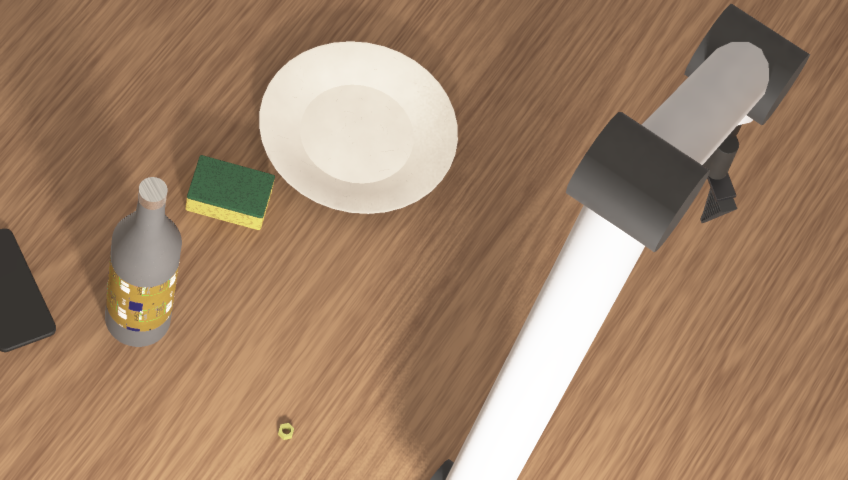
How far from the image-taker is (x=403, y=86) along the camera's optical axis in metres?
2.94

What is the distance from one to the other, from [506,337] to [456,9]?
464mm

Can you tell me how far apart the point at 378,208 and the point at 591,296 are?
2.332ft

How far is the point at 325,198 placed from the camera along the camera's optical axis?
2.84 m

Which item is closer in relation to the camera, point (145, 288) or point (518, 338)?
point (518, 338)

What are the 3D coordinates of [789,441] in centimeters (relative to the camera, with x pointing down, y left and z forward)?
(23.8, -43.2, 280.6)

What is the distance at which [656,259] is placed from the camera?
2895 mm

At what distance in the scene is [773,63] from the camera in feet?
7.73

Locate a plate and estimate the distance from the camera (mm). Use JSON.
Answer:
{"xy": [358, 127], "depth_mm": 2913}

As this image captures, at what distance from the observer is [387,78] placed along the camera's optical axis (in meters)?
2.95

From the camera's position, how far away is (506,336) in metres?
2.81

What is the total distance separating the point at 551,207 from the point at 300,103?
333 millimetres

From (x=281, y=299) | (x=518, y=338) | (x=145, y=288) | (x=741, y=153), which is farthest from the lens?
(x=741, y=153)

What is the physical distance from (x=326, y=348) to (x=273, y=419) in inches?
4.39

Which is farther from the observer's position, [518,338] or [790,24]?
[790,24]

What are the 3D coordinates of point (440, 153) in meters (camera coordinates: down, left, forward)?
(-0.106, -0.020, 2.899)

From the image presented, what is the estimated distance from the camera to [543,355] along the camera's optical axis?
88.83 inches

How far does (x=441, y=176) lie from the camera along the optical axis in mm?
2877
